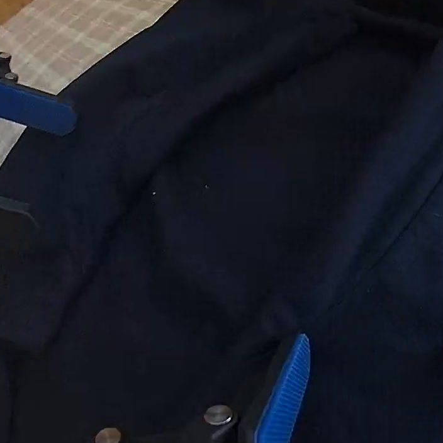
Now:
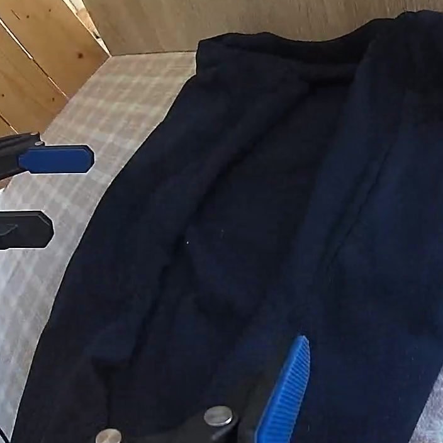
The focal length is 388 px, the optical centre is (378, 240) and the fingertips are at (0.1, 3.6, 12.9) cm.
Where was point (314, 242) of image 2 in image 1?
[355, 230]
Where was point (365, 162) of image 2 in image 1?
[434, 147]
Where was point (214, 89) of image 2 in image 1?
[235, 3]
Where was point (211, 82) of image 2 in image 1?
out of view
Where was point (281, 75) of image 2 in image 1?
[326, 8]
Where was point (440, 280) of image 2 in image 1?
out of view
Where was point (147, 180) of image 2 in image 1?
[117, 88]
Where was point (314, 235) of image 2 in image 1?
[362, 222]
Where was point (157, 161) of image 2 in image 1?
[128, 68]
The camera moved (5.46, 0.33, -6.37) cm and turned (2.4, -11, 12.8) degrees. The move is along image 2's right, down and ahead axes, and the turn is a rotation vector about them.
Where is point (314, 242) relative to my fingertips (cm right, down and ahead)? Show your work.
Match in image 1: (355, 230)
Lens distortion: small
Without the rotation = (355, 230) rotated by (-2.4, 11, -12.8) degrees = (429, 243)
Parallax in x = 429 - 314 = 115 px
Pixels from centre = 429 - 378 = 51 px
Depth = (focal length × move right - pixels from centre × move ahead) / parallax = (388 × 5.46 - 51 × (-6.37)) / 115 = (2118.48 - (-324.87)) / 115 = 2443.35 / 115 = 21.2 cm
Right of the camera = (x - centre x) × depth / focal length = (314 - 378) × 21.2 / 388 = -3.5 cm
Down from the camera = (y - centre y) × depth / focal length = (242 - 240) × 21.2 / 388 = 0.1 cm
Offset = (right, down, depth) - fingertips = (-3.5, 0.1, 21.2) - (0.1, 3.6, 12.9) = (-3.6, -3.5, 8.3) cm
Between the fingers? no
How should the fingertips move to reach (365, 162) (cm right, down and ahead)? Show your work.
Match in image 1: (434, 147)
Lens distortion: small
Without the rotation = (434, 147) rotated by (-2.4, 11, -12.8) degrees = (490, 142)
Parallax in x = 490 - 365 = 125 px
Pixels from centre = 490 - 378 = 112 px
Depth = (focal length × move right - pixels from centre × move ahead) / parallax = (388 × 5.46 - 112 × (-6.37)) / 125 = (2118.48 - (-713.44)) / 125 = 2831.92 / 125 = 22.7 cm
Right of the camera = (x - centre x) × depth / focal length = (365 - 378) × 22.7 / 388 = -0.8 cm
Down from the camera = (y - centre y) × depth / focal length = (162 - 240) × 22.7 / 388 = -4.6 cm
Offset = (right, down, depth) - fingertips = (-0.8, -4.6, 22.7) - (0.1, 3.6, 12.9) = (-0.9, -8.2, 9.8) cm
Between the fingers? no
